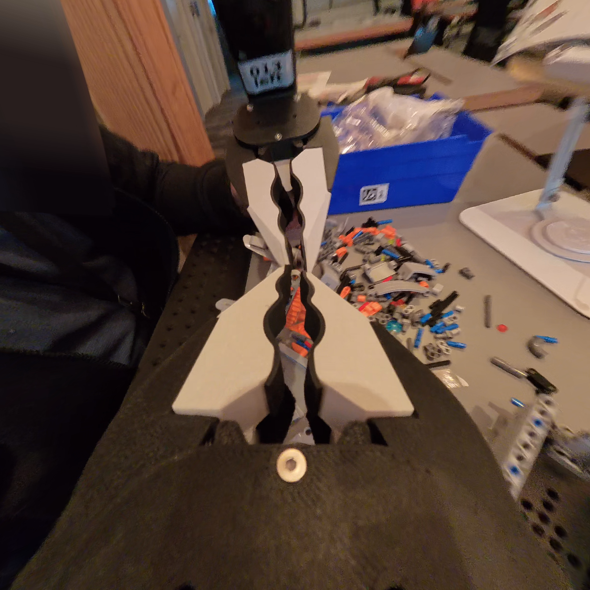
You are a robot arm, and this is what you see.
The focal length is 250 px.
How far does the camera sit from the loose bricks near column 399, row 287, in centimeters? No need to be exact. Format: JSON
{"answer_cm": 28}
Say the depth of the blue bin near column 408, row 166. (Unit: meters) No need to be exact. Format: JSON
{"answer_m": 0.35}
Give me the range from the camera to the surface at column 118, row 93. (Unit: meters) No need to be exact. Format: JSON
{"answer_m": 0.54}
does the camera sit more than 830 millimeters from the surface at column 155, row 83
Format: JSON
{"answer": false}
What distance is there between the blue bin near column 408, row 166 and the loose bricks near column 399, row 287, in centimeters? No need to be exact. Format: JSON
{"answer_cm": 19}
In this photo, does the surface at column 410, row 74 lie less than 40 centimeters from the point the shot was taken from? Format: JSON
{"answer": false}
